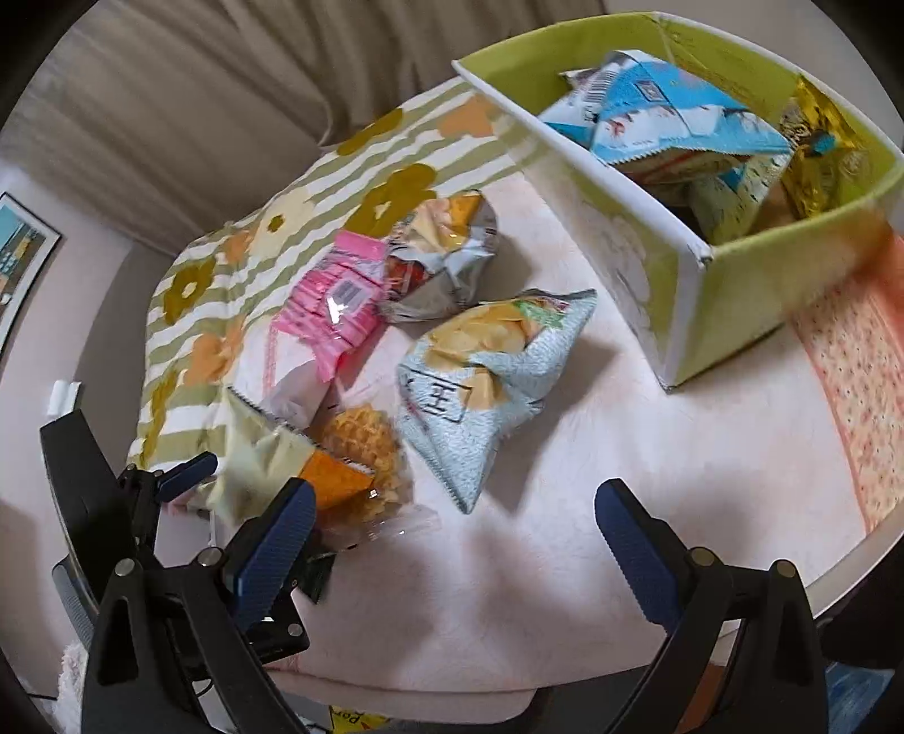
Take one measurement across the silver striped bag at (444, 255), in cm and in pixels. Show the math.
Actual size ≈ 7.0 cm
Opposite edges: (386, 257), (495, 254)
Apparent size = sqrt((495 - 386)^2 + (257 - 254)^2) = 109 px
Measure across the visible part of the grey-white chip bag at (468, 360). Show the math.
Actual size ≈ 7.3 cm
Opposite edges: (427, 332), (541, 410)
Apparent size = sqrt((541 - 427)^2 + (410 - 332)^2) = 138 px
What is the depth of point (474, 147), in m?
0.652
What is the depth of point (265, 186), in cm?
117.1
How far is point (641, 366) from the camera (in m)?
0.192
